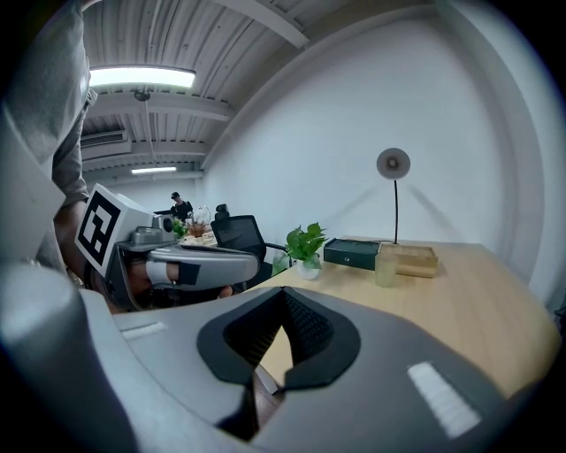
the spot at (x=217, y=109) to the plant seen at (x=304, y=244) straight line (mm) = 2526
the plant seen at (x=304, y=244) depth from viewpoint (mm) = 479
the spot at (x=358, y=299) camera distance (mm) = 323
